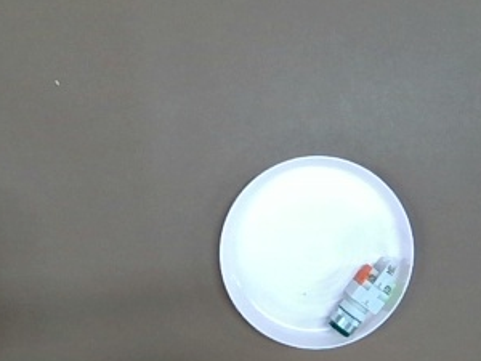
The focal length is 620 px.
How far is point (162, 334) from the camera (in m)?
0.615
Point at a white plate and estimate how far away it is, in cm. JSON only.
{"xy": [316, 219], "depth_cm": 60.1}
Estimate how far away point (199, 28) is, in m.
0.590
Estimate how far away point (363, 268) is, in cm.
60.3
